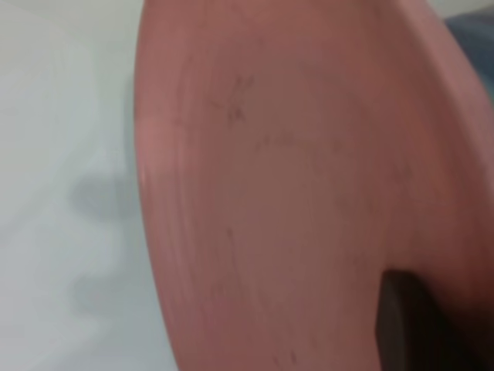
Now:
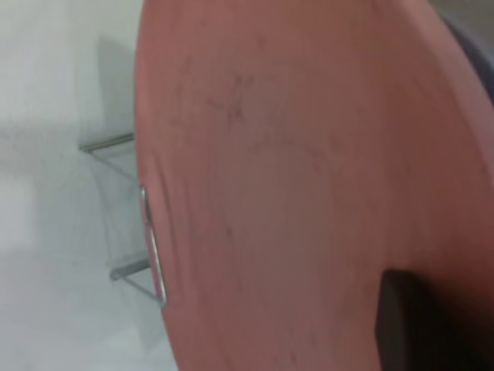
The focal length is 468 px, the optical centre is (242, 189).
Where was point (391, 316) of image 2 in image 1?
on the gripper
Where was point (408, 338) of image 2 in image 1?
on the gripper
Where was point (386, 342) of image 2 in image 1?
on the gripper
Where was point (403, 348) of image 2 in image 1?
on the gripper
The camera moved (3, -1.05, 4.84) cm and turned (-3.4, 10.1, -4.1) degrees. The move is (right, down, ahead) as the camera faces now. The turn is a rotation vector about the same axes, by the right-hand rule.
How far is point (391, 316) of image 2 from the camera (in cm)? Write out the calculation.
In image 1: it moves with the camera, so can't triangulate
Estimated depth ≈ 10.8 cm
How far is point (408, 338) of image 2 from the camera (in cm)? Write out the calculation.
In image 1: it moves with the camera, so can't triangulate
Estimated depth ≈ 9.2 cm
